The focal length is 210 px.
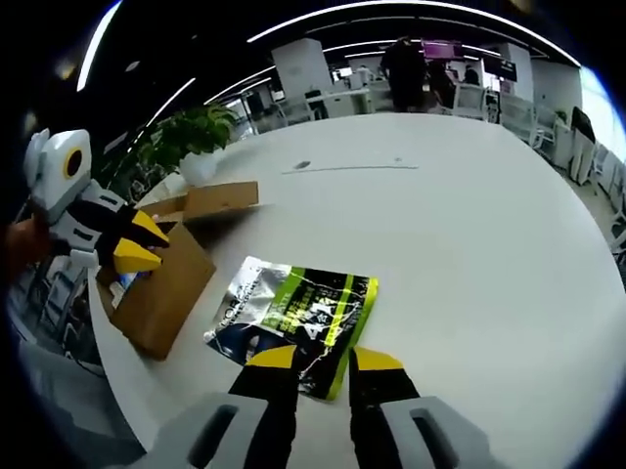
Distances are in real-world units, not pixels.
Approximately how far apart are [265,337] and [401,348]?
4.74 inches

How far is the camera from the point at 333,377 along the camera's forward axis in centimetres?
13.9

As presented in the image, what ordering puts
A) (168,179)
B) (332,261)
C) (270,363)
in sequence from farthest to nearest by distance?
(168,179)
(332,261)
(270,363)

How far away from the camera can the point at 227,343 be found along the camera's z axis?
18.0cm

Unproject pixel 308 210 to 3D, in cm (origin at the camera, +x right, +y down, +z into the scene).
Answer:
(-2.1, -6.2, 30.9)

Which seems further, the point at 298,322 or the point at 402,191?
the point at 402,191

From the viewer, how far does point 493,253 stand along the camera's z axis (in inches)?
6.76

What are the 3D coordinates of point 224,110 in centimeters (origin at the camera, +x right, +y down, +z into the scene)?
(-34.7, -49.7, 54.4)

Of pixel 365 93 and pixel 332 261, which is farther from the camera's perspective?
pixel 365 93

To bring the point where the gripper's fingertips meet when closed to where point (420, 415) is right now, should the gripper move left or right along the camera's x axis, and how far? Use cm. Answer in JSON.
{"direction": "right", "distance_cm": 2.0}

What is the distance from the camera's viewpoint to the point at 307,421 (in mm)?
117

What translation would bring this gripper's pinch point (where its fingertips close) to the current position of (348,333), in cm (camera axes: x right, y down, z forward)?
(1.0, 1.4, 3.5)

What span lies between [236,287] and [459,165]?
1.406 feet

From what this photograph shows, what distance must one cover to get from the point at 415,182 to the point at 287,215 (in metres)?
0.213

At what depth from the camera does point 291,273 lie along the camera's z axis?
0.224 m

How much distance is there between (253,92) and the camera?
419.2cm

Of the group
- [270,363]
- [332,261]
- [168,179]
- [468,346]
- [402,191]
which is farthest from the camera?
[168,179]

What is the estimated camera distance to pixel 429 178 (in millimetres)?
297

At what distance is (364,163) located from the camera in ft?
1.255

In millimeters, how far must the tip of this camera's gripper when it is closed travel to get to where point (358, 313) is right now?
51

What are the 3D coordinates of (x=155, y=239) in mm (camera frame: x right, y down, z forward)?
(-165, -11, 154)

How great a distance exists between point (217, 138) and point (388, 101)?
2.663 meters

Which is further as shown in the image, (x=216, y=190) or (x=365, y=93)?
(x=365, y=93)

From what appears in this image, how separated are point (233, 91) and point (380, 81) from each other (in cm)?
437.0

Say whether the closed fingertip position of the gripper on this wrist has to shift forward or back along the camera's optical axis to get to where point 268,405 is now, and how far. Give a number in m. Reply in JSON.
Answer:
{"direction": "back", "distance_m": 0.073}

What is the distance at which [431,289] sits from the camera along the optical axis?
6.71 inches

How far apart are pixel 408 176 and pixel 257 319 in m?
0.312
